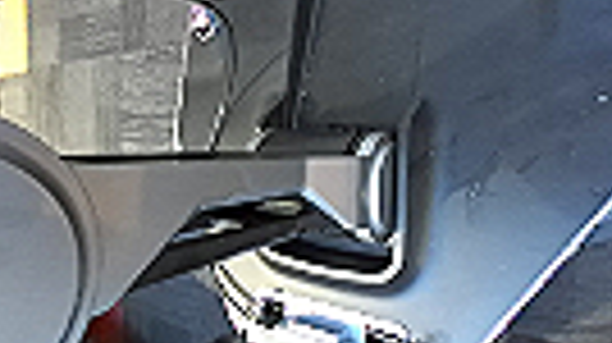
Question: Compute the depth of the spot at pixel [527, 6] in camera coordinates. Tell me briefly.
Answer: About 42.3 centimetres from the camera.

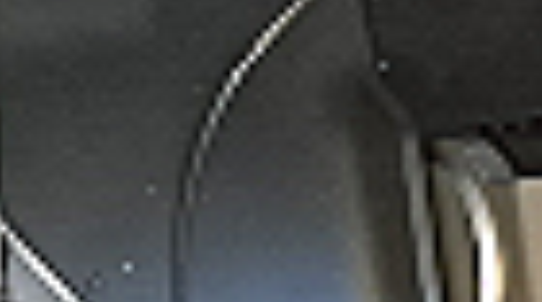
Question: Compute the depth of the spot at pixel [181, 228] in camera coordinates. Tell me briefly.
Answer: About 39.8 centimetres from the camera.

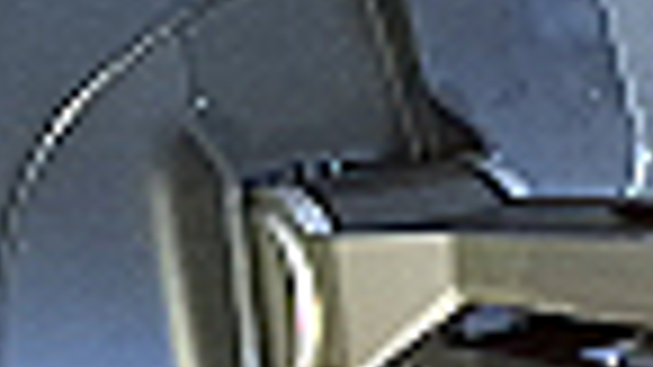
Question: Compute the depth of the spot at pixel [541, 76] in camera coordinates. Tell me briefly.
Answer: About 68.6 centimetres from the camera.

